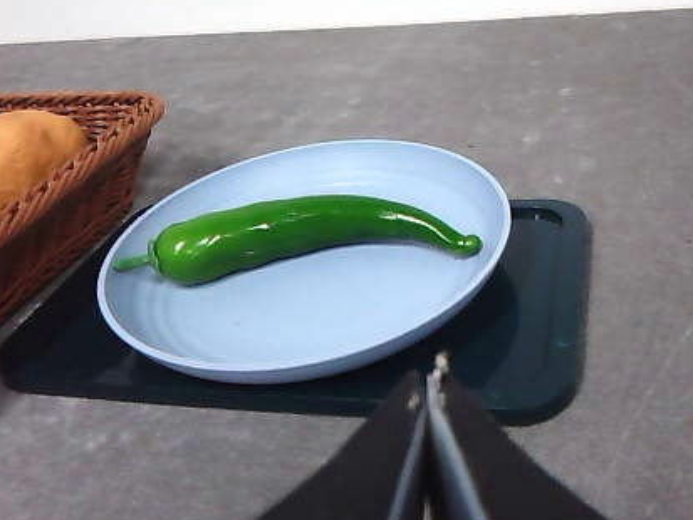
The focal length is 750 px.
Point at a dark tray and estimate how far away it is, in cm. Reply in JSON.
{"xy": [512, 344], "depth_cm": 32.5}
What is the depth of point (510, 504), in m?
0.086
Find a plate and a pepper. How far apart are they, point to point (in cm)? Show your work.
Plate: pixel (323, 314), depth ≈ 35.5 cm
Pepper: pixel (210, 247), depth ≈ 37.3 cm
Offset in the image plane ≈ 6.6 cm
Depth offset = 37.3 - 35.5 = 1.8 cm
Distance = √(offset in the image plane² + depth offset²) = √(6.6² + 1.8²) = 6.8 cm
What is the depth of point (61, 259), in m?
0.409
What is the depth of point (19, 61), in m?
0.798
